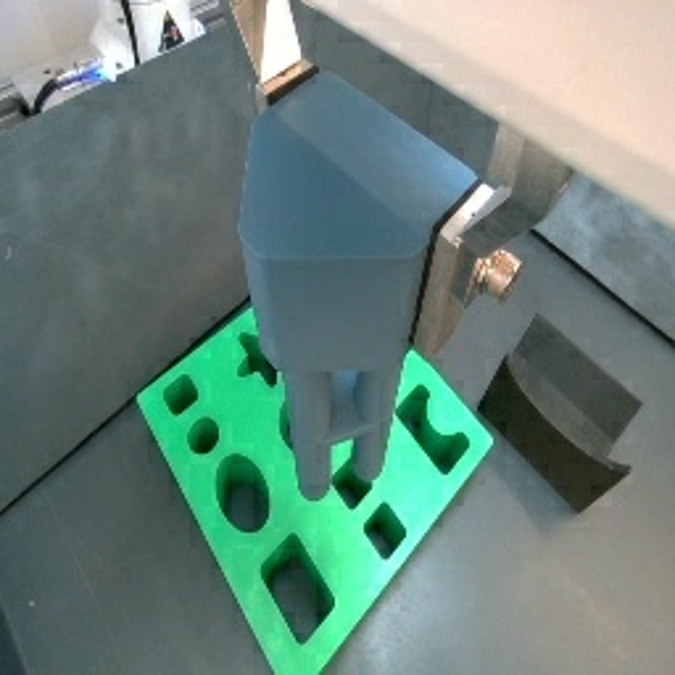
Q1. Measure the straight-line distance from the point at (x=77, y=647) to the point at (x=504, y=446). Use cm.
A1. 40.1cm

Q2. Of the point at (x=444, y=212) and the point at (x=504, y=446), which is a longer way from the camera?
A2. the point at (x=504, y=446)

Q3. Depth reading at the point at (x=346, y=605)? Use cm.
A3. 30.1cm

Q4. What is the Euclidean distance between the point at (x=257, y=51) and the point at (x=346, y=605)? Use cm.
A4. 27.5cm

